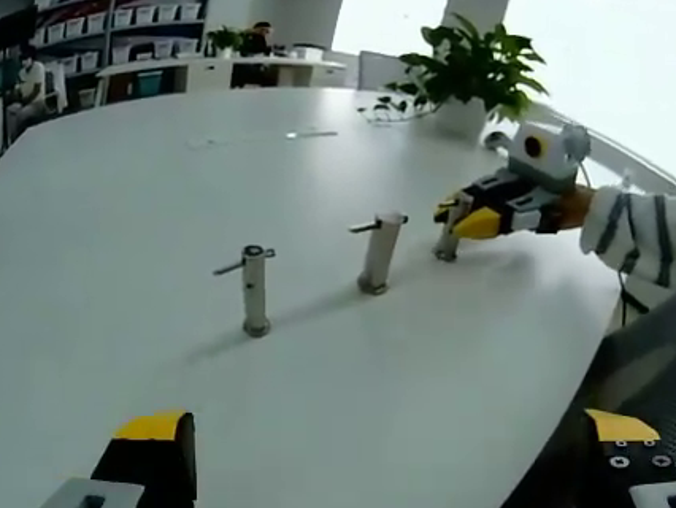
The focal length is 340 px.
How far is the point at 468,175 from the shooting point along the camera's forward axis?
0.58 meters

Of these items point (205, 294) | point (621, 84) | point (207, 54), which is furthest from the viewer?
point (207, 54)

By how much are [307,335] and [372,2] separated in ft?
13.53

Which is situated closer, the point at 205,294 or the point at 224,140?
the point at 205,294

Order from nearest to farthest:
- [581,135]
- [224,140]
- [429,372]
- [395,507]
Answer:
[395,507], [429,372], [581,135], [224,140]

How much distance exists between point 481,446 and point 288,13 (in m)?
5.73

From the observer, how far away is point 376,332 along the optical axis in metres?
0.23

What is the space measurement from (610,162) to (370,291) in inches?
91.21

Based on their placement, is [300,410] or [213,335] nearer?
[300,410]

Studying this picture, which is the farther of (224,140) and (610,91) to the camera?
(610,91)

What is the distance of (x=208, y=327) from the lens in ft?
0.71

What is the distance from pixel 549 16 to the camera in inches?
65.64

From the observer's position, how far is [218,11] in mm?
3777

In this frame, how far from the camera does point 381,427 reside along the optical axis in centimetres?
17.3

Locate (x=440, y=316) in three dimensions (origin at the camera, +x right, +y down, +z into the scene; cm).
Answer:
(8.1, 5.0, 25.6)

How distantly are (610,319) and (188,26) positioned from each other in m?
5.38

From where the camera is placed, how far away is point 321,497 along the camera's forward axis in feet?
0.44

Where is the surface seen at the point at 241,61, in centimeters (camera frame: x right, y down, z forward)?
(-94.6, -179.7, 269.8)

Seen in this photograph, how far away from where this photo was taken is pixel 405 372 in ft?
0.68

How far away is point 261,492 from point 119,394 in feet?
0.34

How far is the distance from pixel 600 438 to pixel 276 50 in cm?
408.9

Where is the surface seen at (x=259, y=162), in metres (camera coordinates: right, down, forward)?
(-0.116, -0.132, 0.468)

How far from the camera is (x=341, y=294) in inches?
10.37
